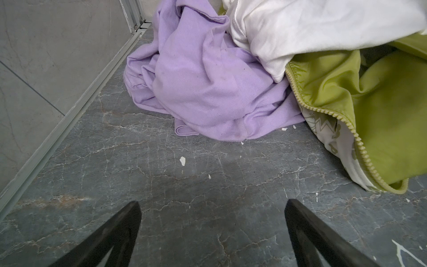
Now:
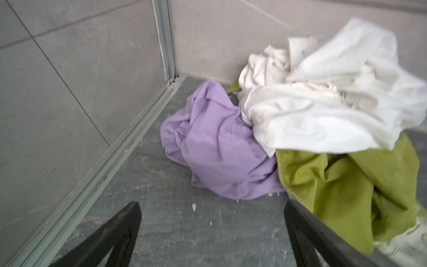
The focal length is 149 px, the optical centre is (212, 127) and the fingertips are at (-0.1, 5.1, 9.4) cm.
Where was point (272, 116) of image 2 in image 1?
[279, 9]
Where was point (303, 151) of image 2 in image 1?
[328, 53]
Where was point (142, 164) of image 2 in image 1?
[103, 121]
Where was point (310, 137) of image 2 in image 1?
[341, 23]
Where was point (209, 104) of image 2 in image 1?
[183, 13]
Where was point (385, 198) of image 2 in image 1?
out of view
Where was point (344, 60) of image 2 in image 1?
out of view
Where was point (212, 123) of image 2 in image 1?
[191, 42]
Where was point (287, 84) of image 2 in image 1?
out of view
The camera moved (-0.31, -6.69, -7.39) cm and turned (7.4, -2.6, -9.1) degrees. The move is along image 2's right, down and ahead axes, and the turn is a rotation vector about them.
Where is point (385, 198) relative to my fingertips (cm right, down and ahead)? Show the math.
In image 1: out of view, so can't triangulate
Depth by eye ~ 18.5 cm
Right of the camera ~ 21.4 cm
Down from the camera ~ 8.3 cm
From the fingertips = (right, down, depth) - fingertips = (21.4, 8.3, 18.5) - (-0.1, 5.1, 9.4) = (21.5, 3.2, 9.1) cm
Between the fingers? no
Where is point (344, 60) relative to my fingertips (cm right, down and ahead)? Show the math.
In image 1: out of view, so can't triangulate
Depth by eye ~ 20.8 cm
Right of the camera ~ 18.4 cm
Down from the camera ~ -8.7 cm
From the fingertips = (right, down, depth) - fingertips = (18.4, -8.7, 20.8) - (-0.1, 5.1, 9.4) = (18.5, -13.8, 11.4) cm
Between the fingers? no
